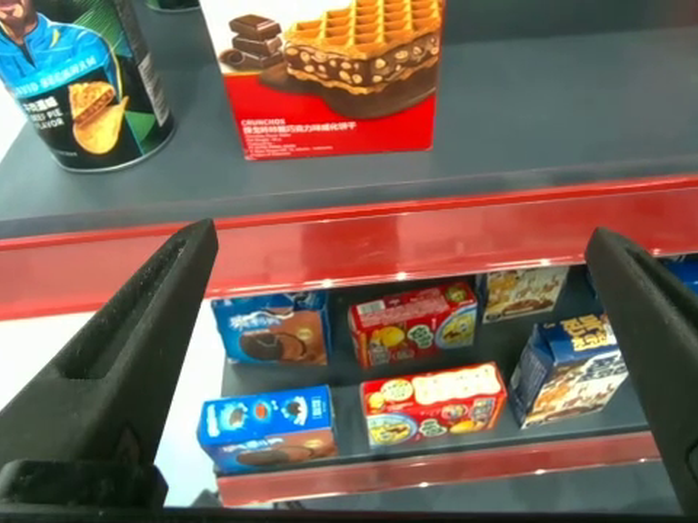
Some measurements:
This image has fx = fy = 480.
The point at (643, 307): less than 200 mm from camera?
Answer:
yes
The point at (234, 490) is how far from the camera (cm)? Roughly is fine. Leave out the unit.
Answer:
53
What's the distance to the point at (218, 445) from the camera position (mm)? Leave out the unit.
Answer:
468
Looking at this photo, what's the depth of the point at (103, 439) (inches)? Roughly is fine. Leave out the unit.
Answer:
3
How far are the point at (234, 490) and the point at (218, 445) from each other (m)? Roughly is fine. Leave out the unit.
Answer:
0.09
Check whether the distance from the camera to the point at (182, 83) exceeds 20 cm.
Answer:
yes
